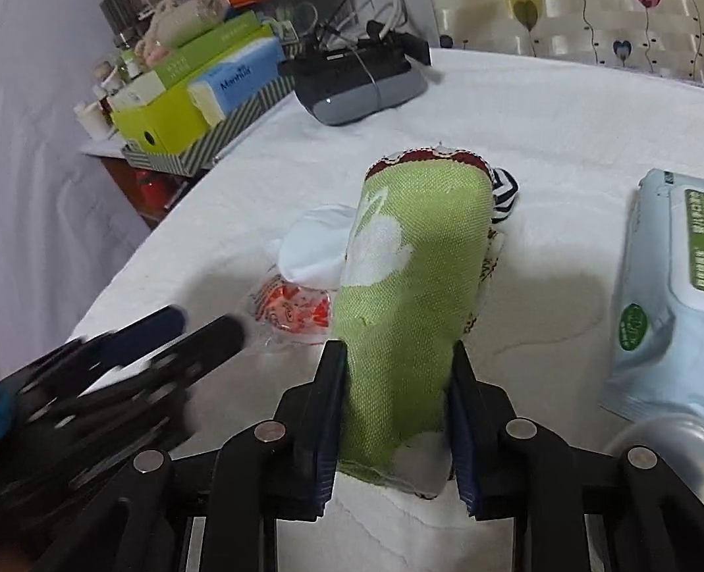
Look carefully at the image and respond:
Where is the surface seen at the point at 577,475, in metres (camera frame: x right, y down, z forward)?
(0.040, 0.036, 0.060)

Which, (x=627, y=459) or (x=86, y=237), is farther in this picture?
(x=86, y=237)

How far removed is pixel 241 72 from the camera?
0.481 m

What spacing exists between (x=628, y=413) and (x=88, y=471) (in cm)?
21.1

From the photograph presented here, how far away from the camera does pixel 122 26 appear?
77.1 cm

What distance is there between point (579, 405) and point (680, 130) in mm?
287

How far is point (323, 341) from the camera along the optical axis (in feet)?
0.825

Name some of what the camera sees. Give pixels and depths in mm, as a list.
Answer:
- pale blue wet-wipe pack (701, 291): 120 mm

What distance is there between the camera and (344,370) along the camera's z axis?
108 mm

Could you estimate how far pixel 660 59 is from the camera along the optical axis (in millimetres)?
416

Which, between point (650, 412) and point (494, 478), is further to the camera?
point (650, 412)

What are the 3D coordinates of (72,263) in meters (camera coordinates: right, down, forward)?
(-0.810, -0.044, 0.966)

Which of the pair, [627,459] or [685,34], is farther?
[685,34]

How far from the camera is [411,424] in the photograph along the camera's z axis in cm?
9.9

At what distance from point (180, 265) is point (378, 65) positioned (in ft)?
0.937

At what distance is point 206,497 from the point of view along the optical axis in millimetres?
70

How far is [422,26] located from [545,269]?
2.031 ft

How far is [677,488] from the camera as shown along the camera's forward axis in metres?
0.051
